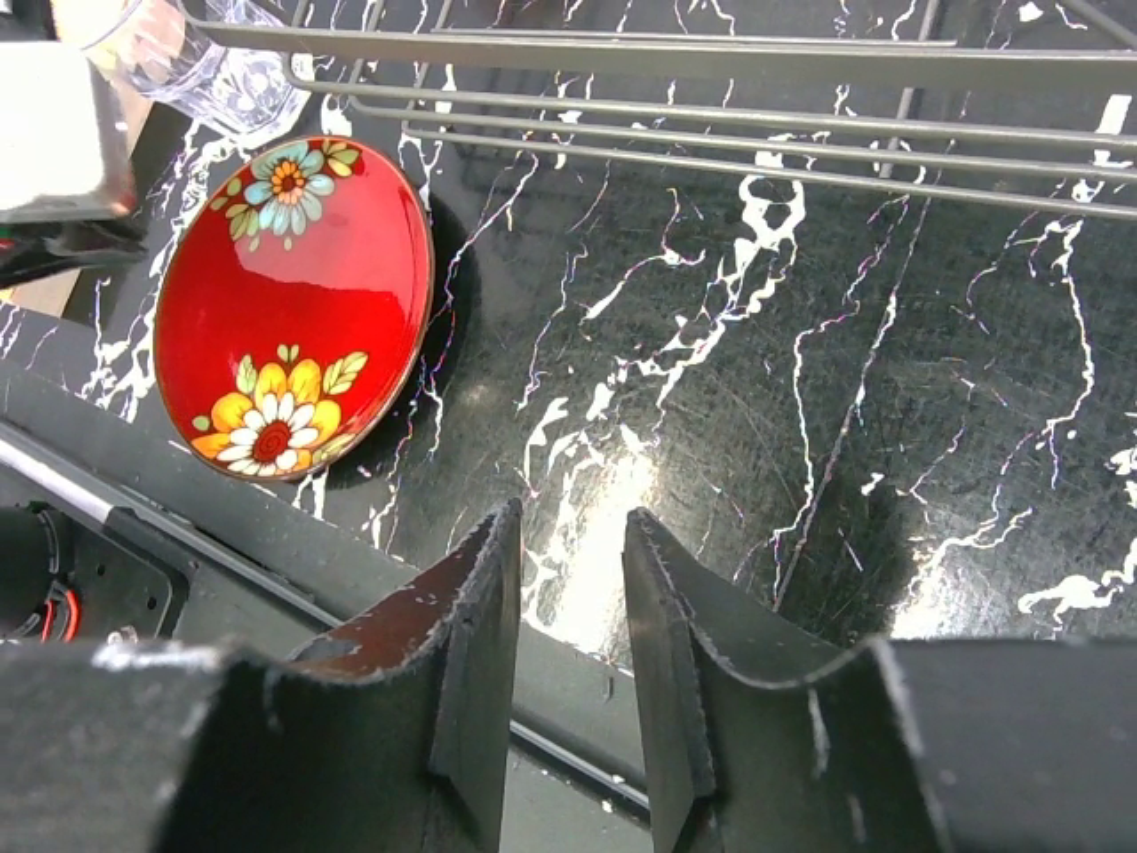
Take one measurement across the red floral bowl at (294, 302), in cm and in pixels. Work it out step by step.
Physical span ≈ 15.4 cm
Opposite edges: (216, 466), (373, 151)
Span in pixels = sqrt((373 - 216)^2 + (466 - 151)^2) = 352 px
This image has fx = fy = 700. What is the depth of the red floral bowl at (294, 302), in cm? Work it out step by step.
Depth = focal length * physical span / span in pixels = 700 * 15.4 / 352 = 30.6 cm
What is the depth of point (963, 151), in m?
0.231
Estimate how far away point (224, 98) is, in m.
0.335
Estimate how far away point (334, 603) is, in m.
0.303
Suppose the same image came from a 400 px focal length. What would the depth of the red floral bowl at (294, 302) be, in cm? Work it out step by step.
Depth = focal length * physical span / span in pixels = 400 * 15.4 / 352 = 17.5 cm
